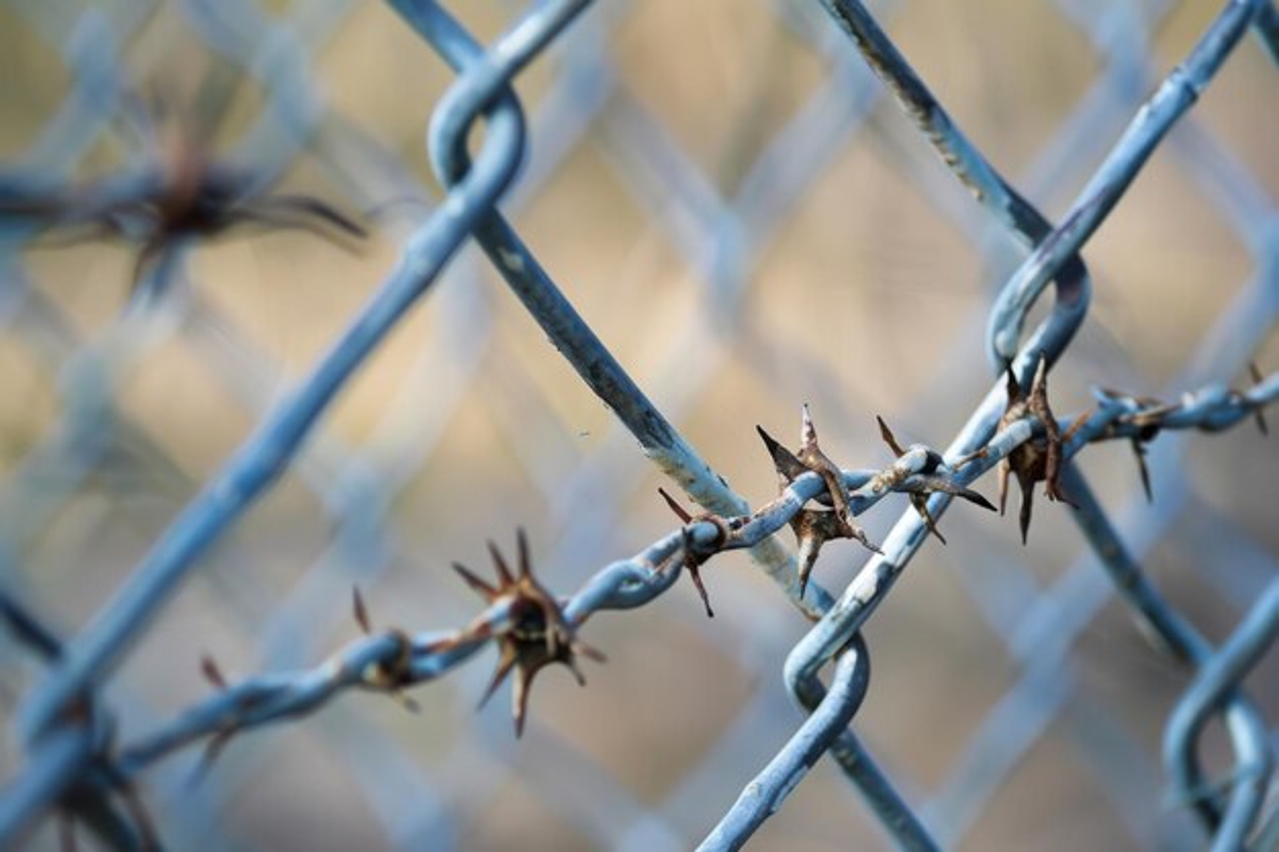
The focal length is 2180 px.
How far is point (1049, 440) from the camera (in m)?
0.287
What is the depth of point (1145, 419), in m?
0.314
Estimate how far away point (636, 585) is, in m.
0.255
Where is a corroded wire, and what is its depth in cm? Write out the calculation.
Location: (640, 579)
Opposite edges: (125, 750), (1277, 374)
Size in the image = sqrt((1277 - 125)^2 + (750 - 374)^2) = 1212 px
True size: about 14.0 cm
Distance from the camera = focal length * true size / size in the image = 2180 * 14.0 / 1212 = 25.2 cm
